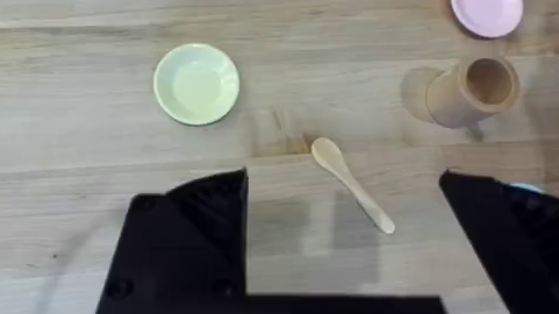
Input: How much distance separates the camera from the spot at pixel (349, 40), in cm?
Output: The spot at pixel (349, 40) sits about 43.9 cm away.
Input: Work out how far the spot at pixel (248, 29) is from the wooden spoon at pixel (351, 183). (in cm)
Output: They're about 18.3 cm apart.
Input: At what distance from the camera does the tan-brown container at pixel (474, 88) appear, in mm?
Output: Close to 421 mm.
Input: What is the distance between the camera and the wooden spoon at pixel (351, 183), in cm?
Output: Depth: 40.7 cm.
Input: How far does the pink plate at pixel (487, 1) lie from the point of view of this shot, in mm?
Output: That's 469 mm.
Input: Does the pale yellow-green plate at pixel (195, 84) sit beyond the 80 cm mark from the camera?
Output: nope
